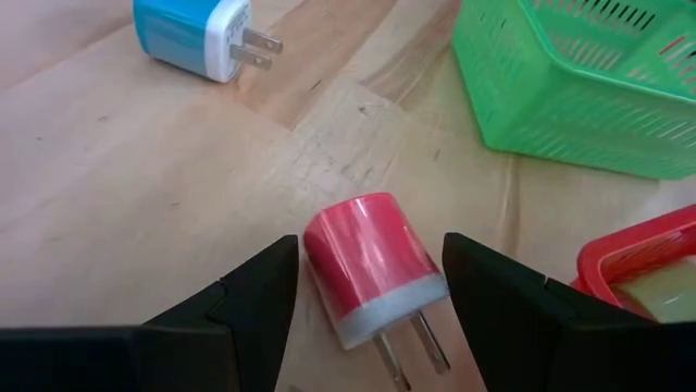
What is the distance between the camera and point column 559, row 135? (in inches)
6.2 in.

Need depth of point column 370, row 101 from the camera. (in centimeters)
16.8 cm.

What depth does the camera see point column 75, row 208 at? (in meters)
0.106 m.

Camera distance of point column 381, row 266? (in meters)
0.092 m.

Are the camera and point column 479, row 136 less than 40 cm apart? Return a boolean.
True

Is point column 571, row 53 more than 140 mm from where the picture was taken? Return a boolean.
True

